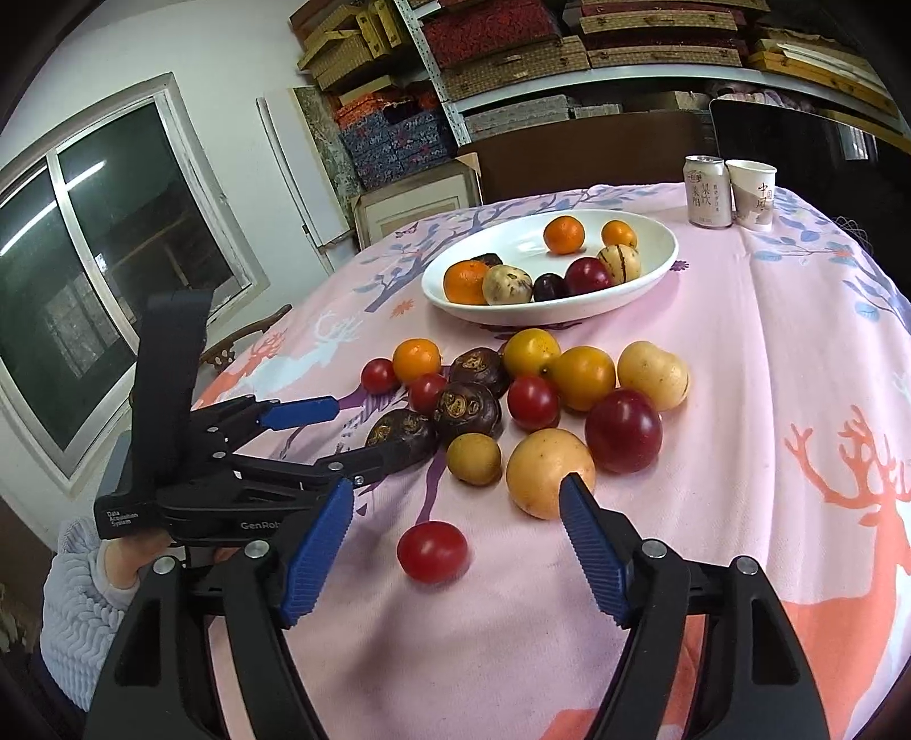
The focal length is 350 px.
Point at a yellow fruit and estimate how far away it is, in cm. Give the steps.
Location: (549, 473)
Edges: (513, 503), (581, 441)
Size in the image = √((581 - 513)² + (503 - 441)²) = 92 px
True size ≈ 4.2 cm
Depth = focal length · true size / size in the image = 350 · 4.2 / 92 = 16.0 cm
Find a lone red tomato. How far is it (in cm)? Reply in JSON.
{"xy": [432, 550], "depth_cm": 14.1}
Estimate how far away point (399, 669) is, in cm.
11.5
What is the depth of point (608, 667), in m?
0.091
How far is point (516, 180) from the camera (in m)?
1.094
